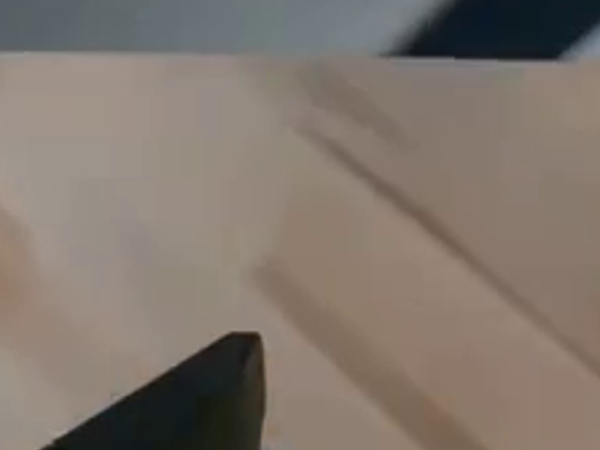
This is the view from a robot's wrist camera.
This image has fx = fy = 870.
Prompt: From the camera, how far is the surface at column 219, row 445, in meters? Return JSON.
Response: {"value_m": 0.088}

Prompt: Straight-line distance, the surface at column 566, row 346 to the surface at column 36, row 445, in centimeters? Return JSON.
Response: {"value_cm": 18.8}

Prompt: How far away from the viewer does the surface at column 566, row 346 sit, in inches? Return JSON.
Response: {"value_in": 7.5}

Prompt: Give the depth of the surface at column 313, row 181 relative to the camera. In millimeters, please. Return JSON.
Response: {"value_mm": 233}

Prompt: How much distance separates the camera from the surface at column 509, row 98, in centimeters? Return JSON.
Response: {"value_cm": 20.0}

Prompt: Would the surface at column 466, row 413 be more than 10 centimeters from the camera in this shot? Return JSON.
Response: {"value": true}

